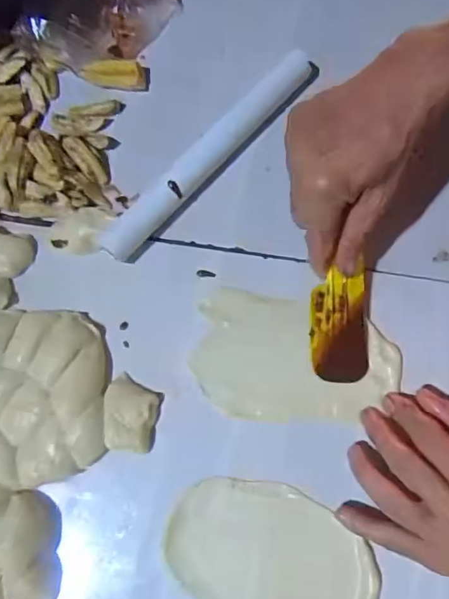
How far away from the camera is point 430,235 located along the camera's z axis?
0.392 meters

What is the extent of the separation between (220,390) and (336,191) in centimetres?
16.4

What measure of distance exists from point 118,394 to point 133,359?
3.3 cm

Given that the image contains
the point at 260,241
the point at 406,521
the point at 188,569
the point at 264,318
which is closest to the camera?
the point at 406,521

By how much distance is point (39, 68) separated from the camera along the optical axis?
0.444 meters

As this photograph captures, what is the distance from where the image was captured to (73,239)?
1.309 feet

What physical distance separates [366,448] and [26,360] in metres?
0.246

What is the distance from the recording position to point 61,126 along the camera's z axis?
1.405ft

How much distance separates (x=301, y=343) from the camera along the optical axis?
1.222 ft

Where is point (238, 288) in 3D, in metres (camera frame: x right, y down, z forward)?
(0.012, -0.008, 0.389)

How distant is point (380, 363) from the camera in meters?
0.358

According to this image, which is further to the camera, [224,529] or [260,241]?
[260,241]

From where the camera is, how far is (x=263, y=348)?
372 mm

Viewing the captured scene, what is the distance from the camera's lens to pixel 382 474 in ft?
1.034

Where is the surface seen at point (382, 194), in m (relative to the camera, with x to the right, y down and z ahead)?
(0.096, -0.063, 0.296)

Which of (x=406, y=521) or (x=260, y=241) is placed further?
(x=260, y=241)

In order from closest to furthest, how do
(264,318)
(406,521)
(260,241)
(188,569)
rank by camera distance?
(406,521), (188,569), (264,318), (260,241)

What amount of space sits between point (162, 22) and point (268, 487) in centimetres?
40.4

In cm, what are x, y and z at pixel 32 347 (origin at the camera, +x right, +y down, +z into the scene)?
(-13.6, 3.5, 37.0)

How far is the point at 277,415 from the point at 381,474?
8.2cm

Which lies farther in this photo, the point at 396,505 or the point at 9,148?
the point at 9,148

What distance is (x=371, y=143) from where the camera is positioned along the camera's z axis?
27.8 cm

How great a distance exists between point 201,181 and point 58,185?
0.364ft
